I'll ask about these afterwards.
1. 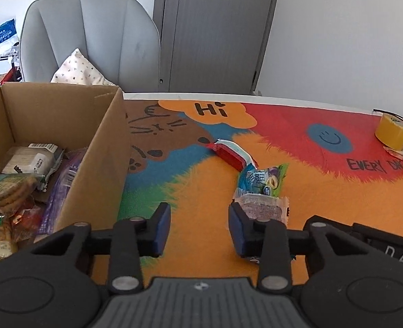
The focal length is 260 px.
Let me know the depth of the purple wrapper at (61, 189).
0.190 m.

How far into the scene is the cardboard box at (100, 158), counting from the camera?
0.161 m.

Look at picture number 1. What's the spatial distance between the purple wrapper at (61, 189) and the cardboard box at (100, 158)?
0.063 m.

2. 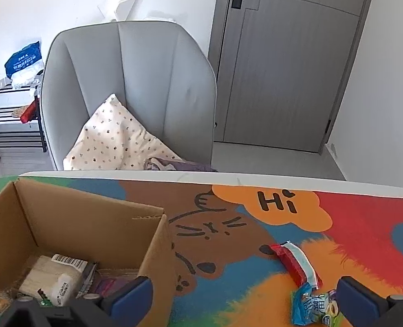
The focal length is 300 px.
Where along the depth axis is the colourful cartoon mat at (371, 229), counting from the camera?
0.360 m.

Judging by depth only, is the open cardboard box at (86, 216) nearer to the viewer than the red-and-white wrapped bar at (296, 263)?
Yes.

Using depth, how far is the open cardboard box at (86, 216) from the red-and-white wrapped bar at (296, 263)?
0.206 m.

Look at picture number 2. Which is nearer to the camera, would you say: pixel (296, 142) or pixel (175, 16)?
Pixel (175, 16).

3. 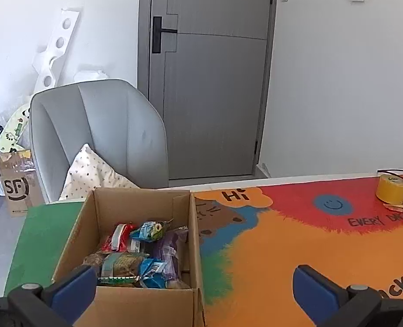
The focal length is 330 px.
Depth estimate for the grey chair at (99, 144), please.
1.007 m.

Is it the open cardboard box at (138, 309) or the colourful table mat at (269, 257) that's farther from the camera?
The colourful table mat.

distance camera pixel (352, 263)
0.484 m.

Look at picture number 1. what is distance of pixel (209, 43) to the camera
1.701 m.

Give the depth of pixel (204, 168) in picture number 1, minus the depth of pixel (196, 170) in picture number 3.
-1.966 m.

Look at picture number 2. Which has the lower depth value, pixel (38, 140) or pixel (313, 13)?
Pixel (313, 13).

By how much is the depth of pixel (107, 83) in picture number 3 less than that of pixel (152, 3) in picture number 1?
0.395 m.

